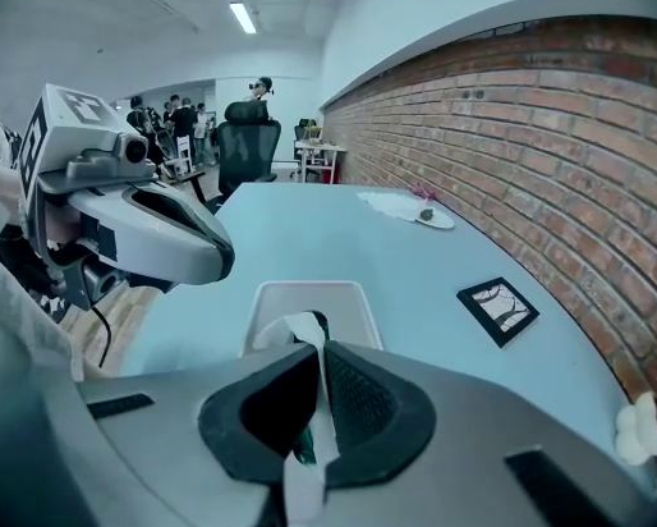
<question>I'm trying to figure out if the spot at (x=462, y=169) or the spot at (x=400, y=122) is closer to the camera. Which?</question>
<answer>The spot at (x=462, y=169).</answer>
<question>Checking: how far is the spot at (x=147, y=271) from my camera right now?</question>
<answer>8.4 cm.</answer>
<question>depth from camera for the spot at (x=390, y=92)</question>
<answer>96.8 cm.</answer>
